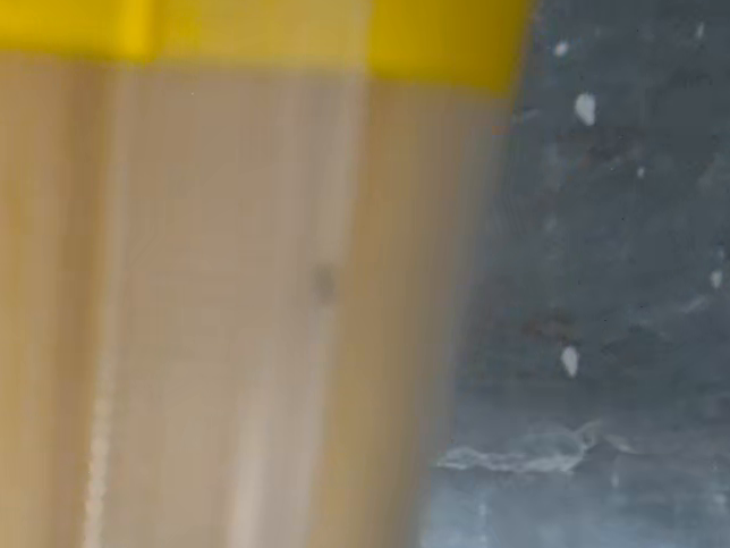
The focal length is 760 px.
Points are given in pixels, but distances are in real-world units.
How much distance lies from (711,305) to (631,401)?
0.026 meters

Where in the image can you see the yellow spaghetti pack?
[66,281]

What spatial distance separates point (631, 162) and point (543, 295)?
3.4 cm

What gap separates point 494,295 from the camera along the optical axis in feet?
0.728

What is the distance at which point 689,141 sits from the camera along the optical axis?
0.224 metres

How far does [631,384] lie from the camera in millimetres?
221

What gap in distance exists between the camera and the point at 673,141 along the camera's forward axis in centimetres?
22.4

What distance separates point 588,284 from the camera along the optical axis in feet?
0.729

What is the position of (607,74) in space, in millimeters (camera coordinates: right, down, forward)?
(51, -42, 225)

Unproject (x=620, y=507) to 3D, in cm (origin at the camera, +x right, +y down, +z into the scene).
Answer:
(5.7, 5.5, 22.0)

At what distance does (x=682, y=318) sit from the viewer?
0.729 ft

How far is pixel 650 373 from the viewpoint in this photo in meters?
0.222

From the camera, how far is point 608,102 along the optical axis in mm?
225
